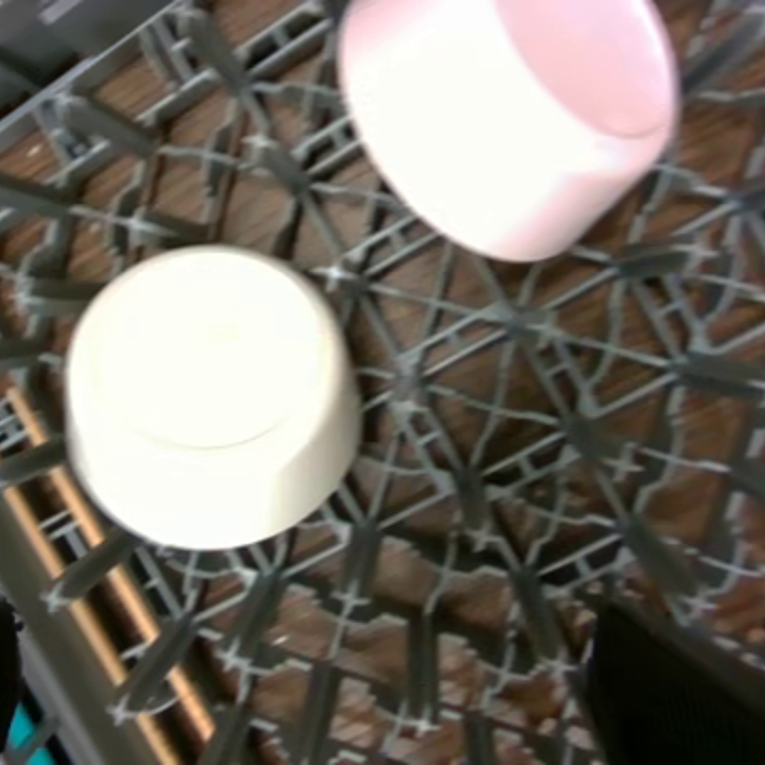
**Question:** Given the dish rack at (636,394) and the pale pink dish at (513,103), which one is farther from the end-effector's fingertips?
**Answer:** dish rack

**Question:** Which way do we move the white bowl at (211,379) to line it up with the gripper, right or left in the photo?
**Answer:** right

**Question:** Going by the picture alone, is the white bowl at (211,379) up or down from the pale pink dish at (513,103)? One word.
**Answer:** down

